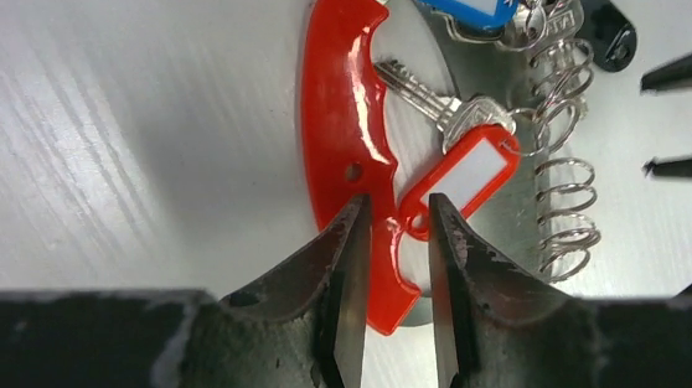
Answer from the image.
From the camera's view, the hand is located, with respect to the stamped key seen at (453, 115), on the left.
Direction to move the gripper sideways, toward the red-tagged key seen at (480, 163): right.
